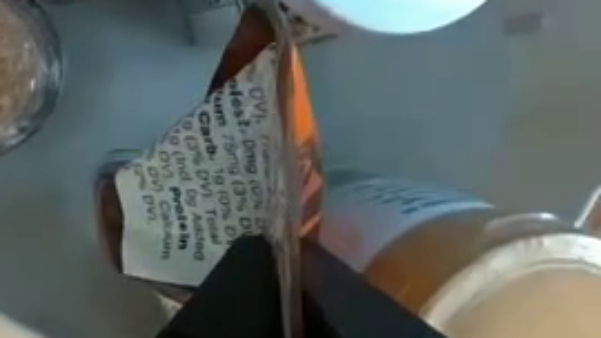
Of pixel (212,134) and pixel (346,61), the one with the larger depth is pixel (346,61).
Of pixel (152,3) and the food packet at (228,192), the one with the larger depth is pixel (152,3).
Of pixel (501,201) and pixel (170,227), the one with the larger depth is pixel (501,201).
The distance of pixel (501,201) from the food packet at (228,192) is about 0.129 m.
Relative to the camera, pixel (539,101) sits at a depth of 0.228 m.
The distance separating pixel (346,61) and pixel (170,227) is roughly 0.113 m.
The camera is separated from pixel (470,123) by 0.236 m.
